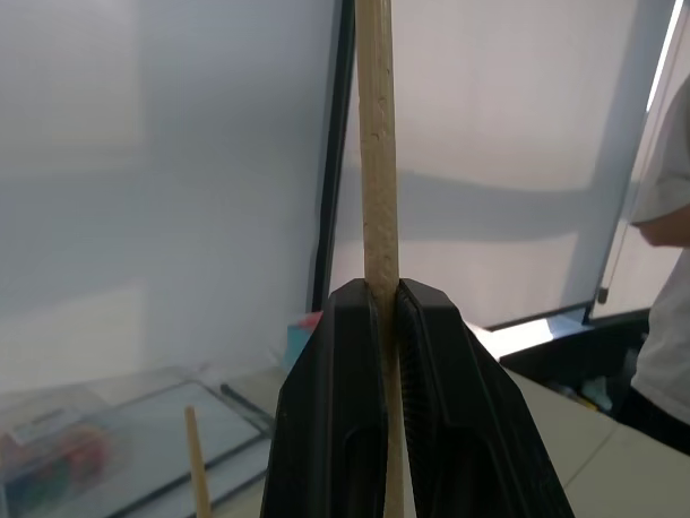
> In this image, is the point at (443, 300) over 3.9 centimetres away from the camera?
Yes.
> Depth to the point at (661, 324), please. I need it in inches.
34.4 inches.
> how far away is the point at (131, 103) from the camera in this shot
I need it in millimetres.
633 millimetres.
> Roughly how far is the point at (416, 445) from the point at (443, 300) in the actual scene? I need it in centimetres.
2.6 centimetres.
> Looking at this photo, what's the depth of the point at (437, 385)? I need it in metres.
0.065 metres.
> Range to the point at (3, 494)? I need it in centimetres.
37.2 centimetres.
